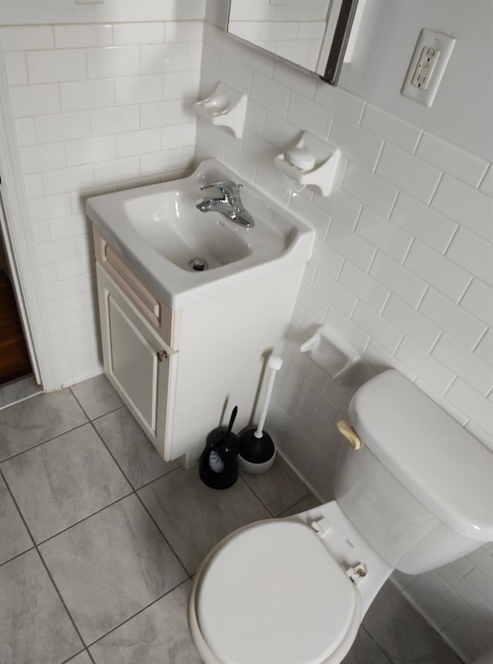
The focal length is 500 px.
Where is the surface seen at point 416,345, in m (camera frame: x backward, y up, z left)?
(-1.23, -0.03, -0.42)

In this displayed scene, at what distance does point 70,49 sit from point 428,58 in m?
0.90

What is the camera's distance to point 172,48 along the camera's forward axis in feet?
4.80

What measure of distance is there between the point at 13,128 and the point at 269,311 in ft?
2.80

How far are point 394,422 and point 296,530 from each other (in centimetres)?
38

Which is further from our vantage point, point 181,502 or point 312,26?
point 181,502

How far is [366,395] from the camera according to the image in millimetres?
1212

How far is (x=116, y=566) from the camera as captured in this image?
156cm

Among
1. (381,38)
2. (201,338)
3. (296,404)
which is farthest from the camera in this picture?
(296,404)

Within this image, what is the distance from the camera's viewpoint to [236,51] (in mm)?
1404

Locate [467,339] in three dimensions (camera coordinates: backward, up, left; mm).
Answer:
(-1115, -17, -491)

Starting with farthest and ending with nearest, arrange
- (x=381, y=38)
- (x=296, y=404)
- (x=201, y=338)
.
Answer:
(x=296, y=404)
(x=201, y=338)
(x=381, y=38)

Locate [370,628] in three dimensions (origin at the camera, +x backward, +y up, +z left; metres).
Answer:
(-1.54, -0.91, -0.38)

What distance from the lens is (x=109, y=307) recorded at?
1671 mm

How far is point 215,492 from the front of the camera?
1.78m

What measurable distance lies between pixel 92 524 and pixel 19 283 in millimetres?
825

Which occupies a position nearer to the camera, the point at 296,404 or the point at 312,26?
the point at 312,26

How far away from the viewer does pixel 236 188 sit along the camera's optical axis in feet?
4.85

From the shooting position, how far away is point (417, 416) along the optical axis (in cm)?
119

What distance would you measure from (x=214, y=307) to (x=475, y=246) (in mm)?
641

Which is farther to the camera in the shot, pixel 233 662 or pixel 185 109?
pixel 185 109

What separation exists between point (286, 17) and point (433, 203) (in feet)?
2.00

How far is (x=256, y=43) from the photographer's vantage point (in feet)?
4.37
